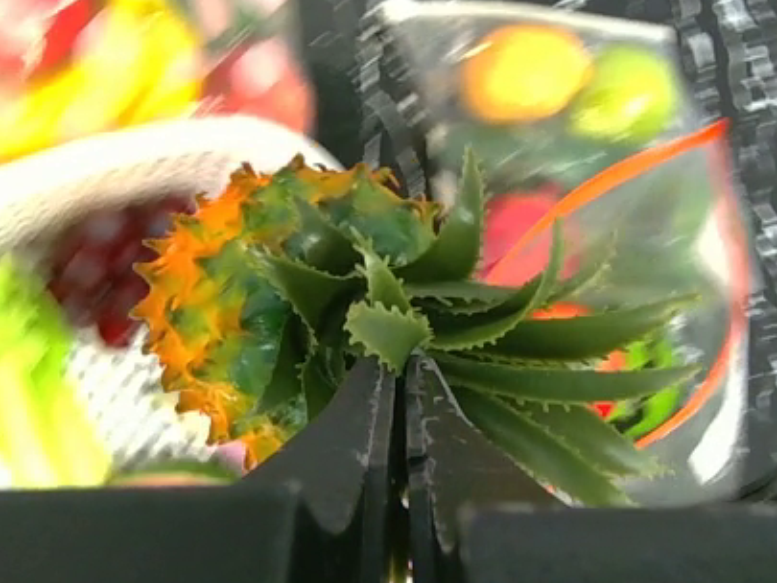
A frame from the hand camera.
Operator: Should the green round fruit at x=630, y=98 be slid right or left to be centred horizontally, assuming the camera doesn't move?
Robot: left
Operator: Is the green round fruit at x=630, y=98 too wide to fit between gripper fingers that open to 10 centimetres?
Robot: no
